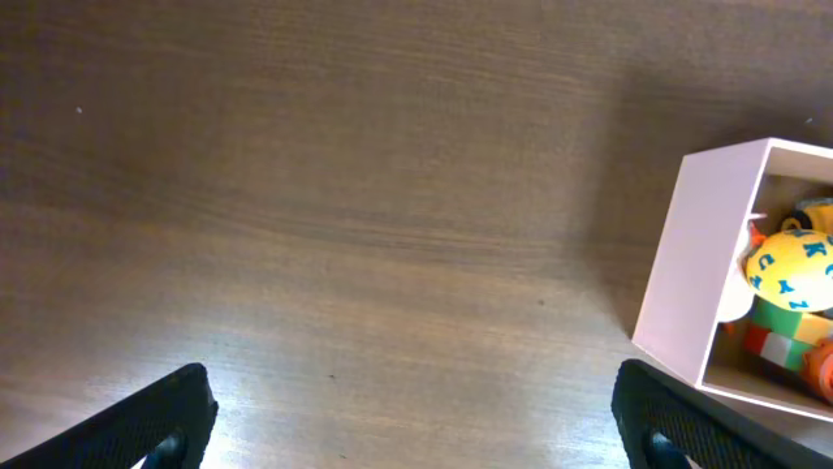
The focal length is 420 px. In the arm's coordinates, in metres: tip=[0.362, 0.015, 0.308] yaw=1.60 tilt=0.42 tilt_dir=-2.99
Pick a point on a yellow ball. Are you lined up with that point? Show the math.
Yellow ball: at (790, 262)
Where the gripper would land: (435, 257)
Error right in the picture ≈ 0.270 m
Error up in the picture ≈ 0.007 m
Picture right, in the arm's axes = (cos(yaw), sin(yaw)) = (cos(1.60), sin(1.60)) = (-0.029, 1.000)
Picture up, in the arm's axes = (-sin(yaw), cos(yaw)) = (-1.000, -0.029)
Move = error right × picture right + error up × picture up = 0.270 × (-0.029, 1.000) + 0.007 × (-1.000, -0.029) = (-0.015, 0.270) m
Goal = tip + move = (0.362, 0.015) + (-0.015, 0.270) = (0.347, 0.285) m
Length of the move = √((-0.015)² + 0.270²) = 0.270 m
Lined up (within 0.02 m)? 0.270 ≥ 0.02, so no
